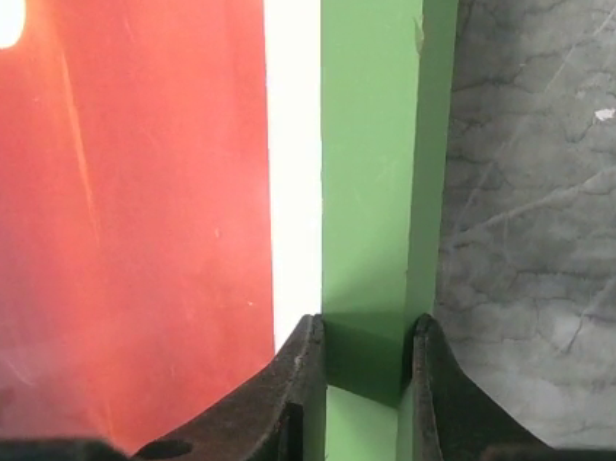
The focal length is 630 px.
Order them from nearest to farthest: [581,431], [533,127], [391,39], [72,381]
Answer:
[391,39] < [533,127] < [581,431] < [72,381]

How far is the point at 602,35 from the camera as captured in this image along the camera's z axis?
0.131m

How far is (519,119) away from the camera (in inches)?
5.72

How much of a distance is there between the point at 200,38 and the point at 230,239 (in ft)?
0.166

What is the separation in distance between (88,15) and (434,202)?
0.103m

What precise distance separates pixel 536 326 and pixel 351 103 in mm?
81

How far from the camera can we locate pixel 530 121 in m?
0.144

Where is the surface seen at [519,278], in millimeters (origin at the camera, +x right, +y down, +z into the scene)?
(55, 13, 159)

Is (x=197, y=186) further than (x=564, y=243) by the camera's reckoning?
Yes

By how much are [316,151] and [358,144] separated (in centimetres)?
2.3

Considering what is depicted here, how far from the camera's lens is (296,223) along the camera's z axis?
0.521ft

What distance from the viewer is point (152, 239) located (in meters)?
0.187

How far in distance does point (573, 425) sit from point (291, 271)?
0.090m

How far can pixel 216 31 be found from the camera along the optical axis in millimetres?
154

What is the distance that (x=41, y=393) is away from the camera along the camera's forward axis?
23.9 centimetres

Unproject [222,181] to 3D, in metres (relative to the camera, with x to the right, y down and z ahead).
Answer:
(-0.021, -0.013, 0.168)

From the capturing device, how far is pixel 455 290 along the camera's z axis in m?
0.168

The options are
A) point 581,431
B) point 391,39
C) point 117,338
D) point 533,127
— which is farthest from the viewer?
point 117,338

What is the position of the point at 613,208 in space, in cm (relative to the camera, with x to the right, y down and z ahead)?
(7.3, -0.5, 14.2)

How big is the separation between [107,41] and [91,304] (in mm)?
83

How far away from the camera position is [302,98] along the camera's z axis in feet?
0.483

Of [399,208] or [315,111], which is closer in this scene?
[399,208]
